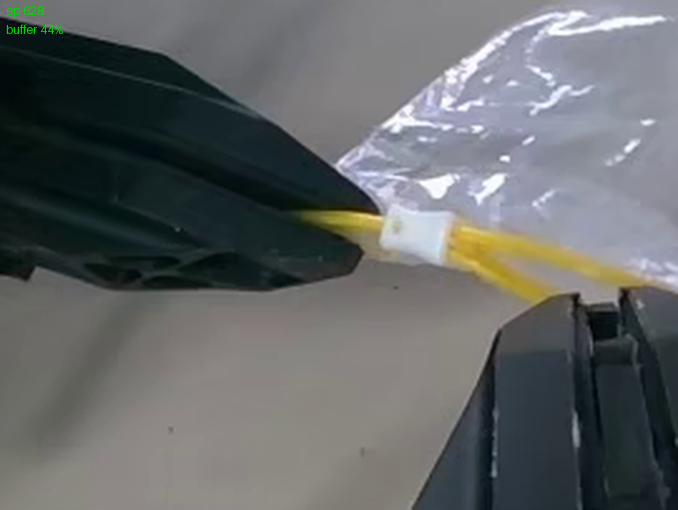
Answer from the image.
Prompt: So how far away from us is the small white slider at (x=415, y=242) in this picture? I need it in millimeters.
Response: 148 mm

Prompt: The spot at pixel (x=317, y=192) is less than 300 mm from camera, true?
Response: Yes

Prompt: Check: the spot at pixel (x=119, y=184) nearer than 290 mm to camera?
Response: Yes

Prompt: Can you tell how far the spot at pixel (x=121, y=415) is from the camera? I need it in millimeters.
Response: 223 mm

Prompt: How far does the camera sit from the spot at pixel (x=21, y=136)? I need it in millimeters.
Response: 160 mm

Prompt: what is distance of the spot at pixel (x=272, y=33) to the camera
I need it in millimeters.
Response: 275 mm

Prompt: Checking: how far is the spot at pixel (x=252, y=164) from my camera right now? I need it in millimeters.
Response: 146 mm

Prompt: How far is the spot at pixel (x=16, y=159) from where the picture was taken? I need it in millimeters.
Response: 159 mm

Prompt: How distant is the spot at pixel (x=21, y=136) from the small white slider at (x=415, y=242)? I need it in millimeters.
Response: 62 mm

